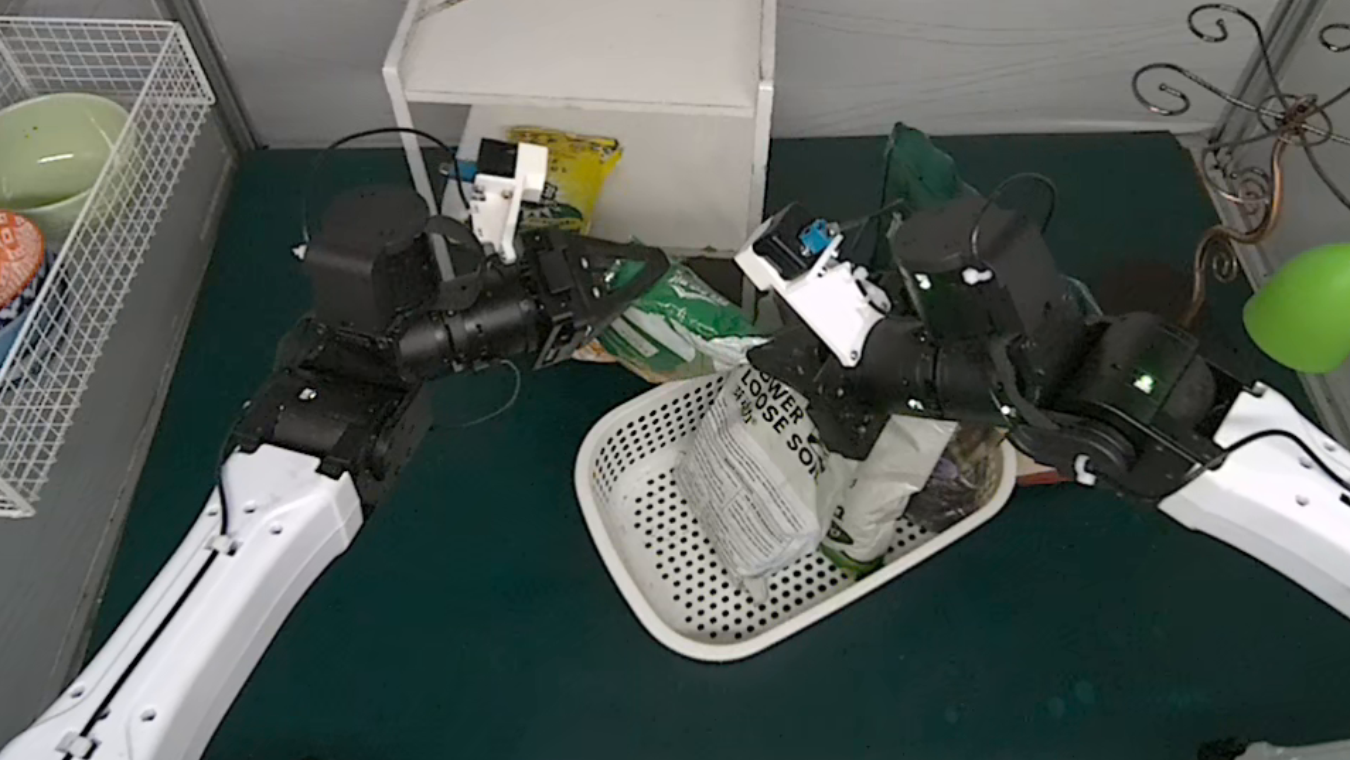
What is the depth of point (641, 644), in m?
0.788
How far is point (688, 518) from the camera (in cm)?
92.9
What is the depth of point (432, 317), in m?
0.615
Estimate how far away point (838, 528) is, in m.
0.846
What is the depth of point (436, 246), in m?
0.574
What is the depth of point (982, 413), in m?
0.538
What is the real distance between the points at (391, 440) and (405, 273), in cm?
8.9
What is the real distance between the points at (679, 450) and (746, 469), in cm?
12.1
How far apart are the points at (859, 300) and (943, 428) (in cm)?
8.3
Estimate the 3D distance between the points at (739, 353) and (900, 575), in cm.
28.0
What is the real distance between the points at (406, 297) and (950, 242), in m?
0.295
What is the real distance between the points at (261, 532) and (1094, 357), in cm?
41.3
